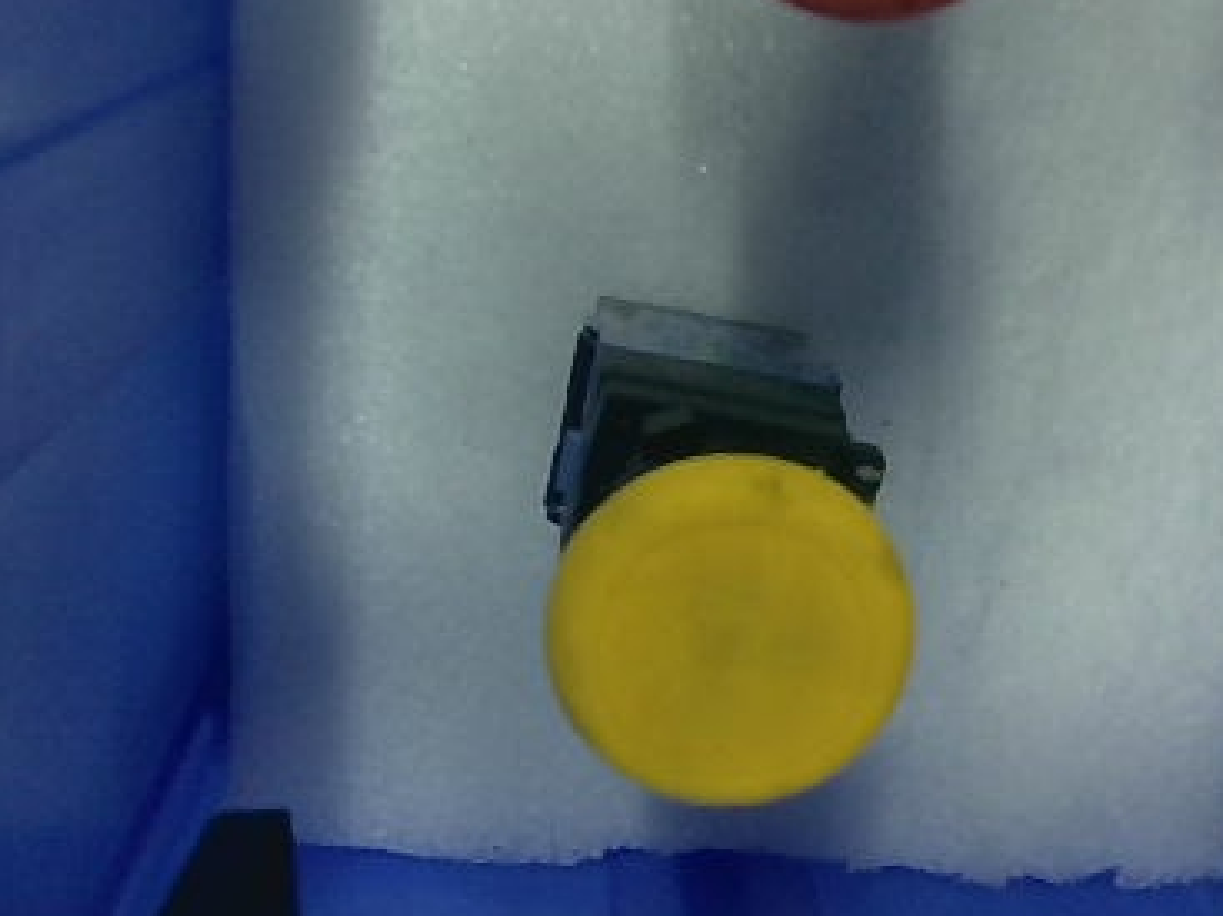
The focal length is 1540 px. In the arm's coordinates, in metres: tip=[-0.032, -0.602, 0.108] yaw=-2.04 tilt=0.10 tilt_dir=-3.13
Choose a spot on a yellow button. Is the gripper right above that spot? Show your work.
Yellow button: pixel (734, 611)
Spot straight below the gripper: (753, 835)
Gap right in the picture ≈ -0.002 m
Gap up in the picture ≈ 0.026 m
Picture right, in the arm's axes = (cos(yaw), sin(yaw)) = (cos(-2.04), sin(-2.04)) = (-0.452, -0.892)
Picture up, in the arm's axes = (-sin(yaw), cos(yaw)) = (0.892, -0.452)
Move = gap right × picture right + gap up × picture up = -0.002 × (-0.452, -0.892) + 0.026 × (0.892, -0.452) = (0.024, -0.010) m
Goal = tip + move = (-0.032, -0.602) + (0.024, -0.010) = (-0.008, -0.612) m
Length of the move = √(0.024² + (-0.010)²) = 0.026 m
Lined up (within 0.02 m)? 0.026 ≥ 0.02, so no
